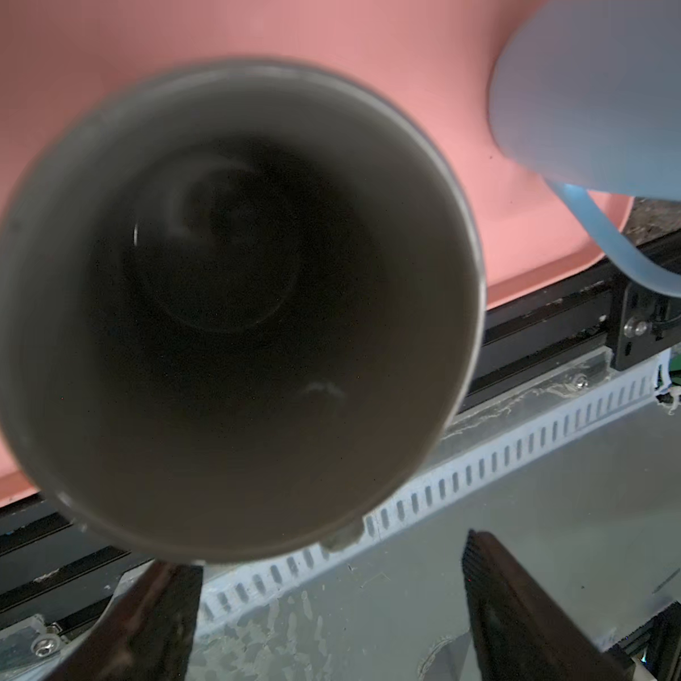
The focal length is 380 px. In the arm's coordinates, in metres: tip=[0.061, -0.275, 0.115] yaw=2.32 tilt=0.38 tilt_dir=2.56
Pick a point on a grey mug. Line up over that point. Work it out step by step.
Grey mug: at (228, 306)
Where the gripper would land: (252, 373)
Offset right in the picture ≈ -0.009 m
Offset up in the picture ≈ 0.034 m
Picture right, in the arm's axes = (cos(yaw), sin(yaw)) = (cos(2.32), sin(2.32)) = (-0.681, 0.732)
Picture up, in the arm's axes = (-sin(yaw), cos(yaw)) = (-0.732, -0.681)
Move = offset right · picture right + offset up · picture up = -0.009 · (-0.681, 0.732) + 0.034 · (-0.732, -0.681) = (-0.019, -0.030) m
New position = tip + move = (0.061, -0.275) + (-0.019, -0.030) = (0.042, -0.305) m
Length of the move = √((-0.019)² + (-0.030)²) = 0.036 m
Lined up before the move (within 0.02 m)? 0.036 ≥ 0.02, so no
